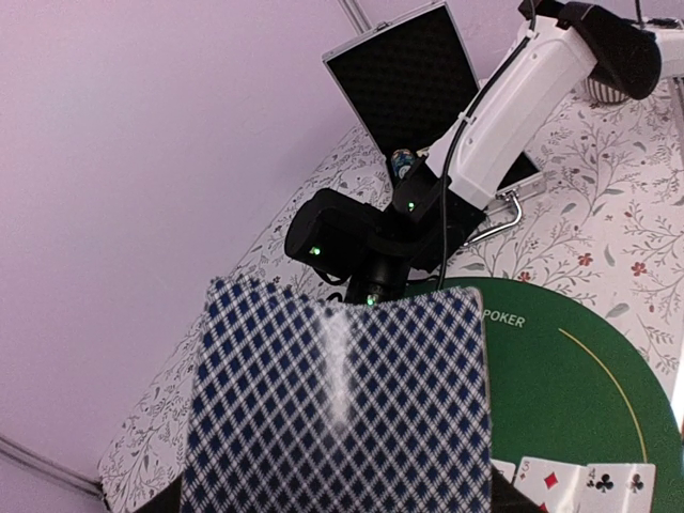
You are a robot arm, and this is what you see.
the depth at the surface at (234, 364)?
A. 4.5 cm B. 6.5 cm

B

What's the distance to the surface at (189, 375) from the camera position?
A. 54.7 cm B. 115.0 cm

A

Find the real distance, not the image one, between the surface at (234, 364) and the surface at (189, 375).
A. 28.7 cm B. 56.4 cm

B

The surface at (77, 377) — depth?
A. 49.2 cm B. 99.5 cm C. 24.3 cm

A

How much distance separates the camera from the surface at (591, 395)?
A. 11.7 cm B. 24.6 cm C. 5.6 cm

B

